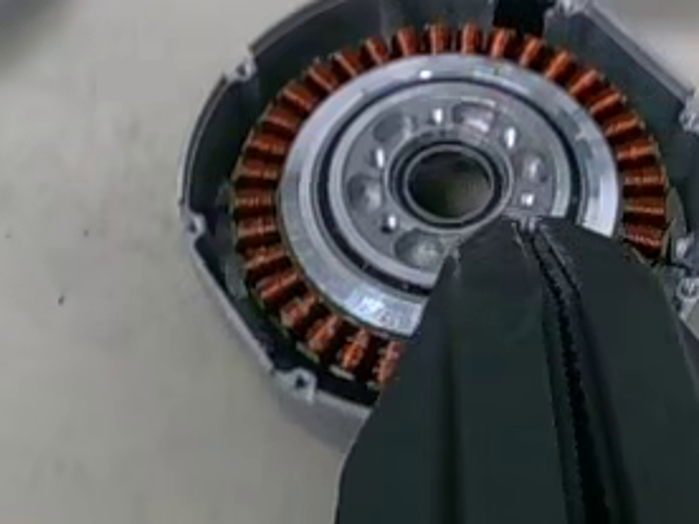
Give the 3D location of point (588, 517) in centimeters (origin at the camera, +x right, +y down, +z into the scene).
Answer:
(1.5, 1.6, 6.4)

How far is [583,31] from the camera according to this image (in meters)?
0.187

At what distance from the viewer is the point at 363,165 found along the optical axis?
18.0 centimetres

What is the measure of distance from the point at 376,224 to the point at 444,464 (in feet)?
0.361

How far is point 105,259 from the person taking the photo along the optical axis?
0.196 meters

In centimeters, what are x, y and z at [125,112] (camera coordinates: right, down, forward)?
(-4.6, -3.1, 20.9)

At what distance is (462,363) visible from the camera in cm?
7.1

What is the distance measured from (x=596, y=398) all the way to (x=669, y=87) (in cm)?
12.5

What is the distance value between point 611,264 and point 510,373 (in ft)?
0.050

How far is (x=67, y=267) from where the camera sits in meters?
0.195

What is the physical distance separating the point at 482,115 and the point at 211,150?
5.0 cm

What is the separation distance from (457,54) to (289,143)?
0.120ft

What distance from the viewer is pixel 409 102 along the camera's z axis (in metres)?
0.186

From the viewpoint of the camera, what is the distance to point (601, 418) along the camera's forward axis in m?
0.067

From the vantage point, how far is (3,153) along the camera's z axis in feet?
0.670

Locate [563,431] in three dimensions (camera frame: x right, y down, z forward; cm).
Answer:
(1.5, 1.1, 6.8)

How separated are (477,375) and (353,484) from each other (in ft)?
0.036

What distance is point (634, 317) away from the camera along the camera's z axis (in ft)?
0.242
